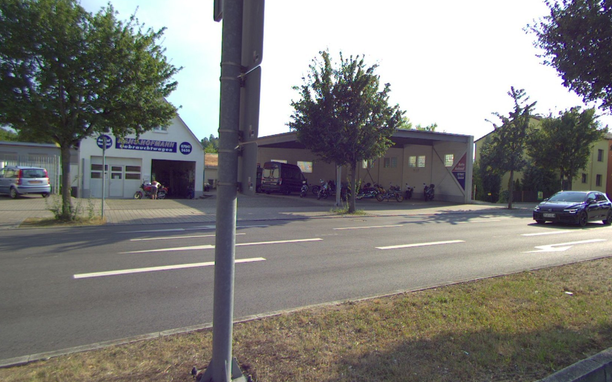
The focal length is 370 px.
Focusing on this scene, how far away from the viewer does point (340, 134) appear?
58.8 feet

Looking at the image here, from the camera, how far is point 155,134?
1027 inches

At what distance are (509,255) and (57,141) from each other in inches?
537

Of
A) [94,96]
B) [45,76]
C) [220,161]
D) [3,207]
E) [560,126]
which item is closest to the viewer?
[220,161]

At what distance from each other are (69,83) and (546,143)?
1234 inches

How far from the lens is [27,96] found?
11220mm

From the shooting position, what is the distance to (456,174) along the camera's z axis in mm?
29706

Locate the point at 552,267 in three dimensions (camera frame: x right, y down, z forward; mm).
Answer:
(4185, 1247, 6202)

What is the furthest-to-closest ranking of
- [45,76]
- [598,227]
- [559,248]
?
[598,227] > [45,76] > [559,248]

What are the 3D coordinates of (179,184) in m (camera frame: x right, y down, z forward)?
(-11.25, -0.58, 32.59)

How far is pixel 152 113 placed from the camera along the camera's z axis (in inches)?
523

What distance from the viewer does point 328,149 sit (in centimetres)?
1773

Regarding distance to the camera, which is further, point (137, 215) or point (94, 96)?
point (137, 215)

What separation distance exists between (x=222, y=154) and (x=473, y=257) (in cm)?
671

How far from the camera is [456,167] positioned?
29751 mm

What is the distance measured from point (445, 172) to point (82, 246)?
92.9ft

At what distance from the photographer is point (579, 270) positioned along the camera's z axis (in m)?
5.94

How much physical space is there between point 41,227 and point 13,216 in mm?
2467

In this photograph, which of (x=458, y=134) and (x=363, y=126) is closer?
(x=363, y=126)

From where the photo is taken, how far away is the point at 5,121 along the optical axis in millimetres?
11642

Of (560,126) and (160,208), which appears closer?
(160,208)

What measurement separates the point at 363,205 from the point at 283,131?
9.13 meters

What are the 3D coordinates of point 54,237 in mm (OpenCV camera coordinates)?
(-6294, 1103, 9201)
